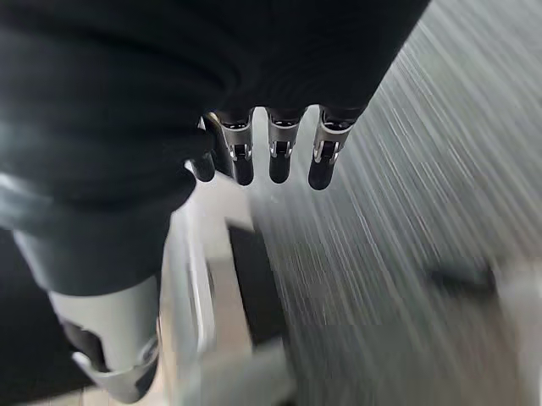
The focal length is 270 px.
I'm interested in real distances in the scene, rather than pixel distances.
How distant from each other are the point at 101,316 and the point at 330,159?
129 millimetres

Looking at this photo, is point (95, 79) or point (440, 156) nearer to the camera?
point (95, 79)

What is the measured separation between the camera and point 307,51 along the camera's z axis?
6.7 centimetres

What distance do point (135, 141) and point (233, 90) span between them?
3.1cm

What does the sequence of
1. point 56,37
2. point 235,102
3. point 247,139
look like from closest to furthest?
point 56,37 < point 235,102 < point 247,139

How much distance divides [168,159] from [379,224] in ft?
2.117

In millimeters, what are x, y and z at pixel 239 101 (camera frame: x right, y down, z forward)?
(-6, -36, 83)

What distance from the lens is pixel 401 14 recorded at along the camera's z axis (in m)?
0.061

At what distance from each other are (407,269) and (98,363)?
0.627m

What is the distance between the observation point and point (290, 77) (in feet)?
0.243

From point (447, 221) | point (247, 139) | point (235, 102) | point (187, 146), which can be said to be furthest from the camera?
point (447, 221)

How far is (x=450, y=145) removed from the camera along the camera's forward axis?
1.925ft

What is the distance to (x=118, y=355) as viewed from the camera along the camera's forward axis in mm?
79

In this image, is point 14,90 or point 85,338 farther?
point 85,338

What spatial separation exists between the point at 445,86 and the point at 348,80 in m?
0.728

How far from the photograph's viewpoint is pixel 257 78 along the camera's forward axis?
0.071 m

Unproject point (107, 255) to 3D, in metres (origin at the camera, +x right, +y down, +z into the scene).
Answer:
(-0.038, 0.010, 0.068)

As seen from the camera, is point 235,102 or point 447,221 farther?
point 447,221

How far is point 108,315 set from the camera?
0.265ft

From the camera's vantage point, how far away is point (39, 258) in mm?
66

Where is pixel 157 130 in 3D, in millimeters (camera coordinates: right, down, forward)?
(-20, -18, 55)

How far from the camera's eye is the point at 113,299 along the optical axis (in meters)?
0.079

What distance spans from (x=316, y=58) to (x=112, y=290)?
0.084 metres
